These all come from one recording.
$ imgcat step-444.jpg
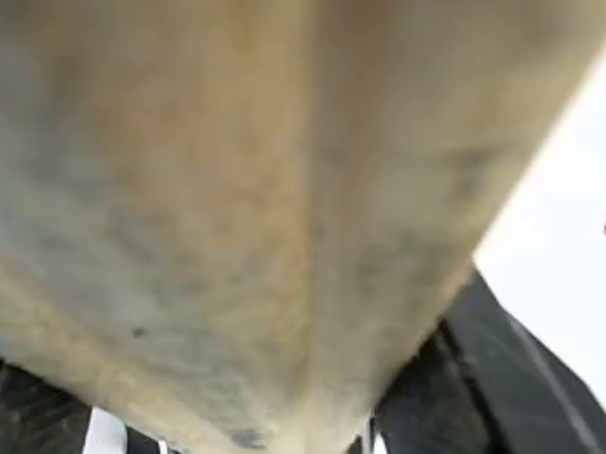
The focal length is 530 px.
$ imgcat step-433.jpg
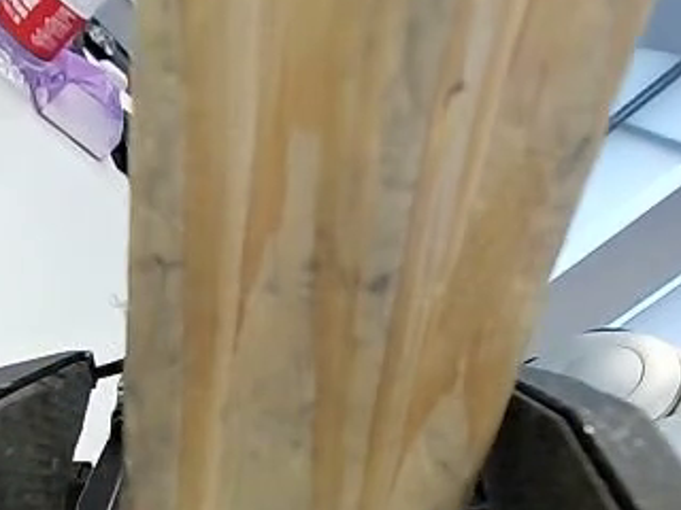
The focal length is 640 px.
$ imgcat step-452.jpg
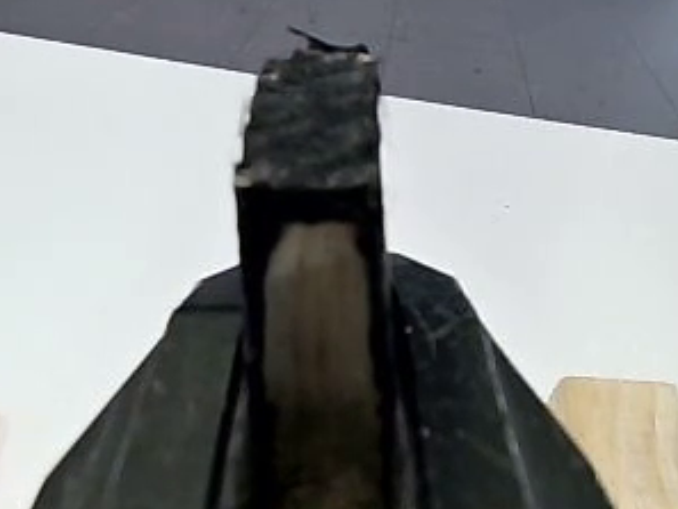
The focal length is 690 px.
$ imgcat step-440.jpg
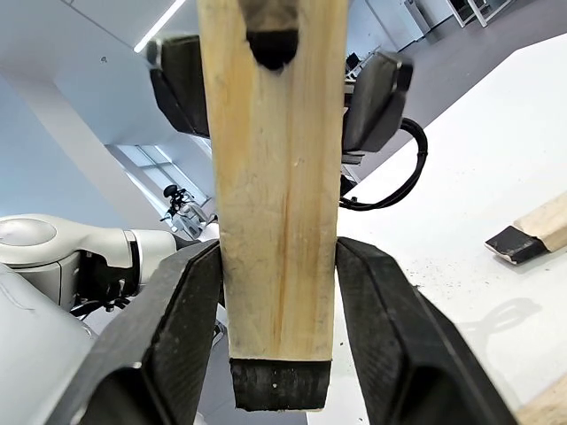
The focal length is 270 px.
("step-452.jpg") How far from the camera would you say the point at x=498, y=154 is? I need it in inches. 13.6 in
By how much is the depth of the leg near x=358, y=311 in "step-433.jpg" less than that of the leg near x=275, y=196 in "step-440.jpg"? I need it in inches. 0.8 in
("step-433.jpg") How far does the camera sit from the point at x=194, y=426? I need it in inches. 2.7 in
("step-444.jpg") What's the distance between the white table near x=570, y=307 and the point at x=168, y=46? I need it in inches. 17.5 in
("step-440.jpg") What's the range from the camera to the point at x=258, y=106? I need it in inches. 3.1 in
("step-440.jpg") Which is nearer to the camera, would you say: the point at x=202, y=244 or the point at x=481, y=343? The point at x=202, y=244
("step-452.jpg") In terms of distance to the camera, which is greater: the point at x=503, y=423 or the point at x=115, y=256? The point at x=115, y=256
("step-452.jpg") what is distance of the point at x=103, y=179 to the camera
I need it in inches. 11.7 in
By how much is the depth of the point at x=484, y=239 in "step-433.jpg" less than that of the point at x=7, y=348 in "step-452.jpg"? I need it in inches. 5.9 in
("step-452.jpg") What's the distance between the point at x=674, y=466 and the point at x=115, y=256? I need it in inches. 7.7 in
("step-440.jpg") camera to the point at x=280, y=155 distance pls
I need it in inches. 3.3 in
